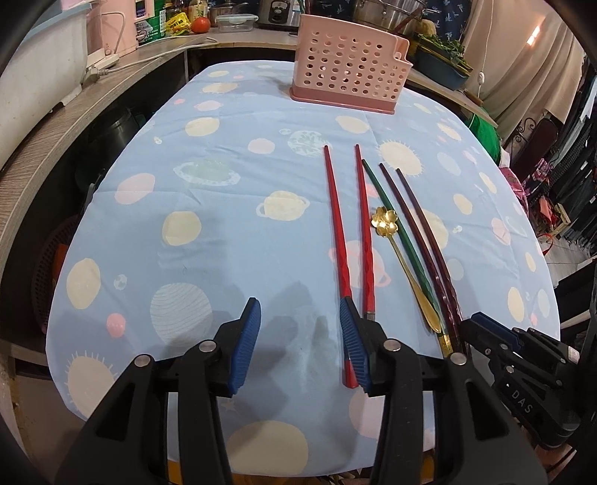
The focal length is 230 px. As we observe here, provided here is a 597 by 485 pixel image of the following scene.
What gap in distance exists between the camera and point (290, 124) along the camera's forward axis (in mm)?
268

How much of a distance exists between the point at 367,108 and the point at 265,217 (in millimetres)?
284

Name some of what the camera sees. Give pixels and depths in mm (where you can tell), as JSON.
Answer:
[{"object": "gold flower spoon", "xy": [384, 221], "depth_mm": 198}, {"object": "pink perforated utensil basket", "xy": [346, 67], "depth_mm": 263}, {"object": "green chopstick", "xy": [410, 257], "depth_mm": 188}, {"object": "blue planet-print tablecloth", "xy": [223, 223], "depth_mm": 180}, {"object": "tomato", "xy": [200, 24]}, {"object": "wooden counter", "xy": [56, 123]}]

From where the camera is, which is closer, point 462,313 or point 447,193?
point 462,313

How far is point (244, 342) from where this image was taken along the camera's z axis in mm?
87

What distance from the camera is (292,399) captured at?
4.79 inches

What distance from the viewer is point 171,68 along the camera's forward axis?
16.30 inches

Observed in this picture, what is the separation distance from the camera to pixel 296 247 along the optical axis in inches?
7.03

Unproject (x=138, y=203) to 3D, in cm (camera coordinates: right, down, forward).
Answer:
(-15.2, -3.7, 17.7)

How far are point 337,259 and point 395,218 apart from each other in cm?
7.5

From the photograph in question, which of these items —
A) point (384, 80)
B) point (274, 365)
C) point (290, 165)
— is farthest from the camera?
point (384, 80)

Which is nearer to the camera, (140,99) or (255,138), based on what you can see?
(255,138)

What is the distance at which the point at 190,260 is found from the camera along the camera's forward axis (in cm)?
15.9

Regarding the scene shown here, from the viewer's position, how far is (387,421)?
44 mm

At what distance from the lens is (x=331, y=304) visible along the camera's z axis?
0.159 m

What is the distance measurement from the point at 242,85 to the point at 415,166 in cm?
31.4

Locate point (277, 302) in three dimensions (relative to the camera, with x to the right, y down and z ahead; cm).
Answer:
(-1.5, 4.2, 15.4)

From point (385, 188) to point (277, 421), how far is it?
0.233 metres
